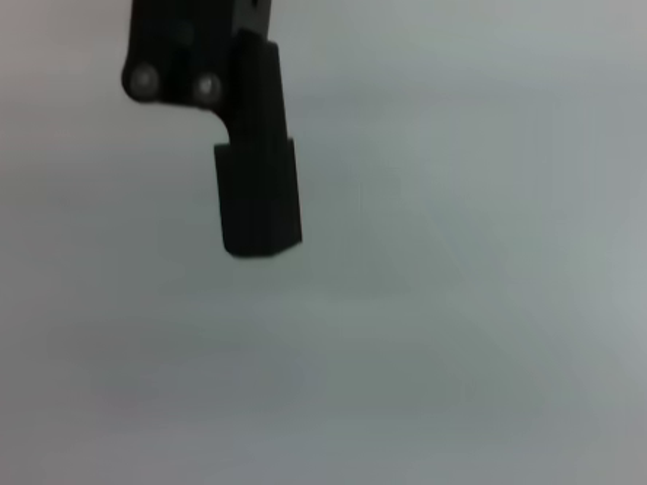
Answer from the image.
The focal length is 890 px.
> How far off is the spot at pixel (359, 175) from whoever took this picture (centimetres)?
26.8 centimetres
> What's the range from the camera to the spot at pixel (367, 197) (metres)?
0.263 metres
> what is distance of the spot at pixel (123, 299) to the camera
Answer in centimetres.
24.4 centimetres
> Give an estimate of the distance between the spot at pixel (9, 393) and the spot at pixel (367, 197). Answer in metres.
0.113 metres
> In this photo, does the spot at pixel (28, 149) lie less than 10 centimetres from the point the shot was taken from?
no
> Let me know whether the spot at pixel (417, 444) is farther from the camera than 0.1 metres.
yes
